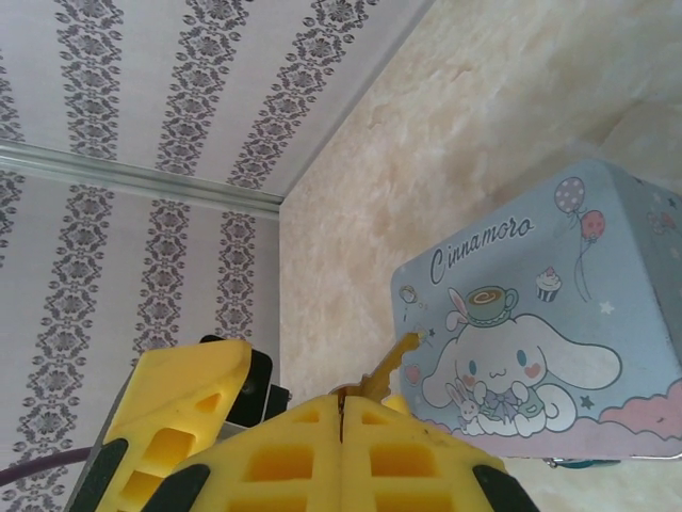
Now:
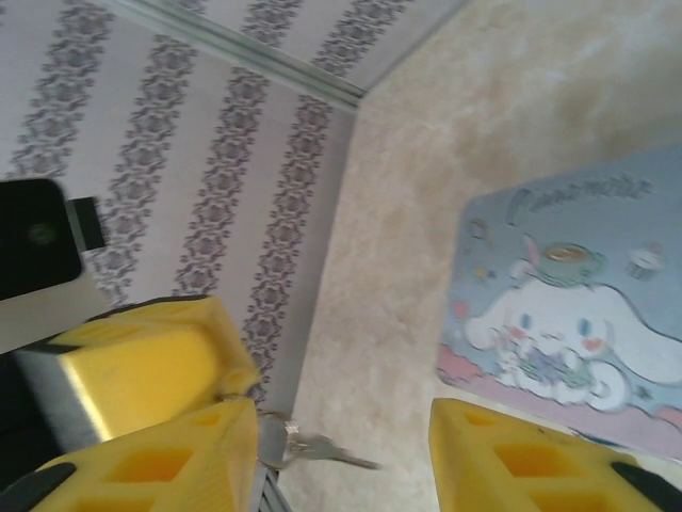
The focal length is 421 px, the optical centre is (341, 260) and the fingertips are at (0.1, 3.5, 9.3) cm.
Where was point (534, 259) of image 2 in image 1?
[463, 308]
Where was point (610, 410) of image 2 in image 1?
[566, 428]
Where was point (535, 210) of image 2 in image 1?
[451, 265]
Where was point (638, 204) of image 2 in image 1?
[527, 239]
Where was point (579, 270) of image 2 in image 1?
[500, 307]
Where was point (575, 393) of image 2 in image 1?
[534, 421]
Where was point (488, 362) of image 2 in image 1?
[452, 417]
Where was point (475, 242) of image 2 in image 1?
[410, 307]
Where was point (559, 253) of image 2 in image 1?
[481, 297]
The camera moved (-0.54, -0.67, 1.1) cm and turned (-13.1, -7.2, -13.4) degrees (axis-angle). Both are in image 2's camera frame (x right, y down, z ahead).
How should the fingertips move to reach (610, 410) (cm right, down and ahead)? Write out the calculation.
Same point in image 1: (566, 428)
Lens distortion: small
With the camera's turn undone = (566, 428) rotated by (13.1, 7.2, 13.4) degrees = (583, 384)
Disparity in x = 583 - 610 = -27 px
Pixels from centre = 583 - 341 = 242 px
Depth = (focal length × move right - pixels from centre × move ahead) / disparity = (421 × (-0.54) - 242 × 1.1) / (-27) = (-227.34 - 266.2) / (-27) = -493.54 / (-27) = 18.3 cm
Right of the camera ≈ 11.9 cm
Down from the camera ≈ 6.6 cm
From the fingertips = (right, down, depth) - fingertips = (11.9, 6.6, 18.3) - (0.1, 3.5, 9.3) = (11.8, 3.1, 9.0) cm
Between the fingers? no
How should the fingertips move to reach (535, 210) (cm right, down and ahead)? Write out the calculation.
Same point in image 1: (451, 265)
Lens distortion: small, but the shift is too small to rely on once the turn is undone
Depth by eye ≈ 23.9 cm
Right of the camera = (x - centre x) × depth / focal length = (535 - 341) × 23.9 / 421 = 11.0 cm
Down from the camera = (y - centre y) × depth / focal length = (210 - 260) × 23.9 / 421 = -2.8 cm
From the fingertips = (right, down, depth) - fingertips = (11.0, -2.8, 23.9) - (0.1, 3.5, 9.3) = (10.9, -6.3, 14.6) cm
Between the fingers? no
